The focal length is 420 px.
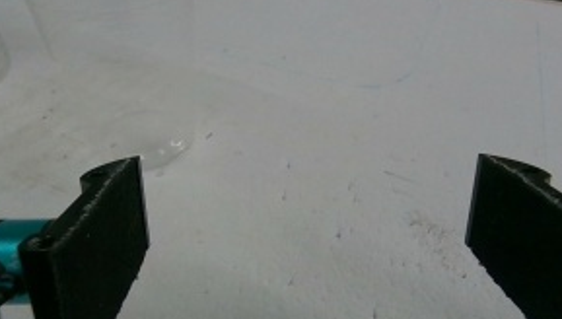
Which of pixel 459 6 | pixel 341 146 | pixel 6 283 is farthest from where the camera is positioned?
pixel 459 6

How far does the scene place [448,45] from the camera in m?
0.285

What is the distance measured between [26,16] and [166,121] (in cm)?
17.8

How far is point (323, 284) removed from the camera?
0.144 meters

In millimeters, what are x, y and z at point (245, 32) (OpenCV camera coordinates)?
(-24, -88, 290)

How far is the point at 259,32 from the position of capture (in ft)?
0.949

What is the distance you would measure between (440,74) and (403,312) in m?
0.164

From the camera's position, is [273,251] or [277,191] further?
[277,191]

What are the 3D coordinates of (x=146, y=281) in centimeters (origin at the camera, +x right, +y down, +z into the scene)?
(-4.5, 4.1, 14.1)

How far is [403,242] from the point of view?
0.520ft

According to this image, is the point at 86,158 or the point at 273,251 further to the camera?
the point at 86,158

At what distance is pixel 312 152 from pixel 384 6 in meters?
0.189

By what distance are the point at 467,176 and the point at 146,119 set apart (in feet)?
0.501

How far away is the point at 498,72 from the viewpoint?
0.850 ft

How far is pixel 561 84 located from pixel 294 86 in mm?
155

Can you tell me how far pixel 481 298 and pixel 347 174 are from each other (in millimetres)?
70

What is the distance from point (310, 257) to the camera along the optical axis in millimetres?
152

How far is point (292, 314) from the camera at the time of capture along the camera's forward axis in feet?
0.443

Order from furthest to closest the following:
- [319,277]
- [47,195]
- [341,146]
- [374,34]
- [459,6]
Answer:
[459,6]
[374,34]
[341,146]
[47,195]
[319,277]

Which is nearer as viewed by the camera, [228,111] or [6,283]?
[6,283]

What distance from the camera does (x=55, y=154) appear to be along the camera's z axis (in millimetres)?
187

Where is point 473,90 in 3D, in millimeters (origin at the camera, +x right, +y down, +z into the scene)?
(108, -39, 243)

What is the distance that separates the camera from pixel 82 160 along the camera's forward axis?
0.608 feet
